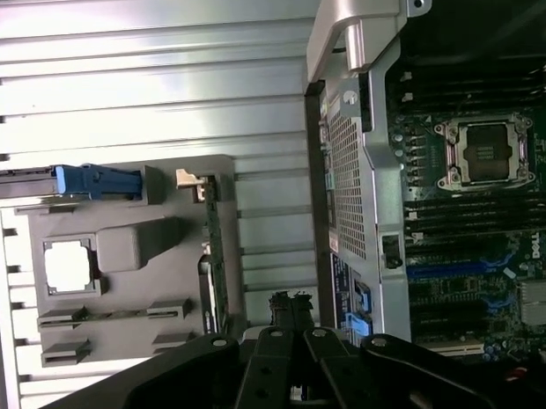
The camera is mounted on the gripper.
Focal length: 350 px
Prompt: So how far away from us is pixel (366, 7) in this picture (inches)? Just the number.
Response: 7.9

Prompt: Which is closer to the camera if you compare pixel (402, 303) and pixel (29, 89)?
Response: pixel (402, 303)

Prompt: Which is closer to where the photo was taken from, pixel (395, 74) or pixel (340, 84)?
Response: pixel (340, 84)

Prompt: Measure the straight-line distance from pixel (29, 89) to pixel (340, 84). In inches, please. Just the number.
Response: 13.4

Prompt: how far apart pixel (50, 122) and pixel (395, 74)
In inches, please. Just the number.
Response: 14.3

